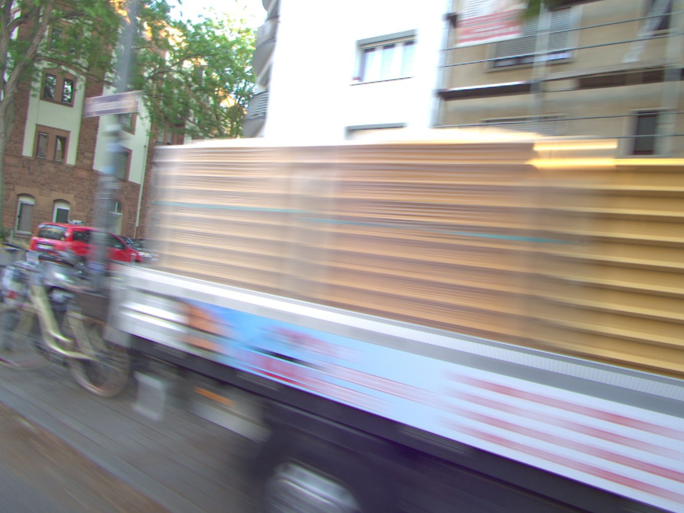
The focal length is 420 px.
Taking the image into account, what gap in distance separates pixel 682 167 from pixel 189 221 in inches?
95.9

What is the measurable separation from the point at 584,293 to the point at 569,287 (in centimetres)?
15

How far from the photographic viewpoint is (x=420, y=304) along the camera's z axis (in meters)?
1.81

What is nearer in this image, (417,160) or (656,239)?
(656,239)

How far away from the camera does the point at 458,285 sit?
1.81m

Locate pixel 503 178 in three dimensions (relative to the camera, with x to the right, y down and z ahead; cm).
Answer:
(62, -29, 162)

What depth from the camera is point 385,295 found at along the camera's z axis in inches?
75.9

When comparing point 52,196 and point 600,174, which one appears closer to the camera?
point 600,174

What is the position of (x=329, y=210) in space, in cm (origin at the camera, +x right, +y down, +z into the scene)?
(-6, -22, 209)

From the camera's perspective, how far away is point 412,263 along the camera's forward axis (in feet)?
6.03

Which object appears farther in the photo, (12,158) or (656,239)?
(12,158)

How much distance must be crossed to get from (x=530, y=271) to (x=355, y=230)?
823mm

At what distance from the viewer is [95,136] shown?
1198 inches

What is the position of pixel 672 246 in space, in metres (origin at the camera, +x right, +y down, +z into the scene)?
(1.07, -0.03, 1.33)

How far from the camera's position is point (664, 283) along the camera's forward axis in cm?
138

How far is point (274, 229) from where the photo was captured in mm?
2327

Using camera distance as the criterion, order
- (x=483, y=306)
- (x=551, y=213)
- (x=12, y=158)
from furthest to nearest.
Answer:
(x=12, y=158) > (x=483, y=306) > (x=551, y=213)

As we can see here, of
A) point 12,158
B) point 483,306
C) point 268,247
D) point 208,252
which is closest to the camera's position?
point 483,306

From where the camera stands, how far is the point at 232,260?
8.09 feet

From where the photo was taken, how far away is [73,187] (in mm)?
30098

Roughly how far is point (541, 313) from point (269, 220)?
4.81 feet

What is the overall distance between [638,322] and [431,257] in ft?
2.50

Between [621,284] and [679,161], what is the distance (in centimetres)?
43
